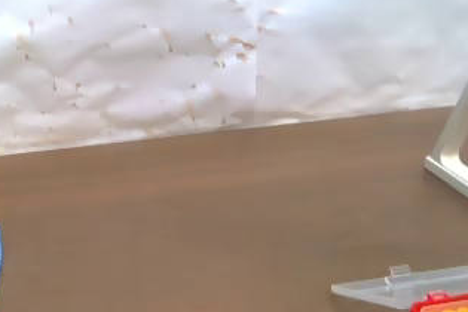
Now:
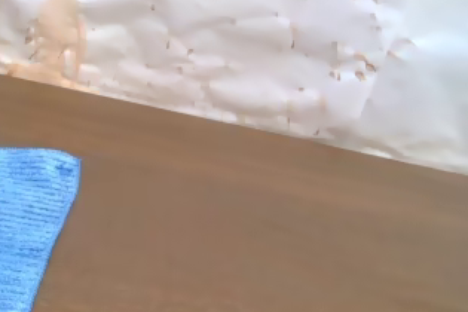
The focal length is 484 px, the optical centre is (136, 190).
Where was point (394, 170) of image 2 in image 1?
[303, 131]
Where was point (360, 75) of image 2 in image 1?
[241, 56]
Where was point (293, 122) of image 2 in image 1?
[198, 119]
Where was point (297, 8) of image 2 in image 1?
[161, 14]
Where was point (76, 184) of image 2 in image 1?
out of view
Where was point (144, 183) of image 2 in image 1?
[68, 225]
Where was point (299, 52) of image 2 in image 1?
[178, 54]
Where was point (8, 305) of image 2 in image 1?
out of view
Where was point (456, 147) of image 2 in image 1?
[352, 92]
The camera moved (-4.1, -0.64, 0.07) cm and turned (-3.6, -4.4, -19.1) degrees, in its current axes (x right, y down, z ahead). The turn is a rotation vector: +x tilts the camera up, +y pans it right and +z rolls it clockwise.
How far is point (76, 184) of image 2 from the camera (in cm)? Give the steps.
Match in image 1: out of view, so can't triangulate
Depth ≈ 43.2 cm
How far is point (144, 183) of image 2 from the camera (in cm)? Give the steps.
Match in image 1: (68, 225)
Lens distortion: small
Without the rotation = (68, 225) rotated by (3.6, 4.4, 19.1) degrees = (102, 177)
Parallax in x = 102 - 144 = -42 px
Pixels from centre = 102 - 136 = -34 px
Depth = (focal length · move right - pixels from centre · move ahead) / parallax = (484 · (-4.1) - (-34) · 0.07) / (-42) = (-1984.4 - (-2.38)) / (-42) = -1982.02 / (-42) = 47.2 cm
